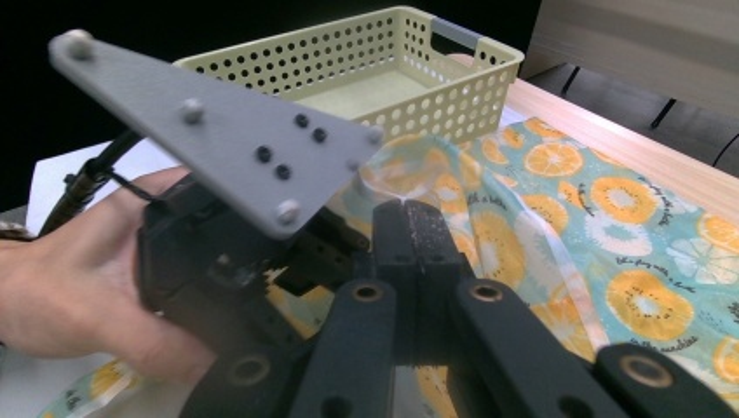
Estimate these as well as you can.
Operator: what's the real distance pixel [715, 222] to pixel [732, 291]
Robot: 6.5 cm
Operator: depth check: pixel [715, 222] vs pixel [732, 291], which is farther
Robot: pixel [715, 222]
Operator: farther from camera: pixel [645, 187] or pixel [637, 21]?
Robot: pixel [637, 21]
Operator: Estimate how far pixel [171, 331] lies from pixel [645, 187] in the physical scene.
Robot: 34.6 cm
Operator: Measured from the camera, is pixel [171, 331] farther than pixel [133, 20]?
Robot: nope
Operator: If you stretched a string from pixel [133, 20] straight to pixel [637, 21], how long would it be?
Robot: 140.4 cm
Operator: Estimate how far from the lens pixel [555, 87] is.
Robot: 178.8 cm
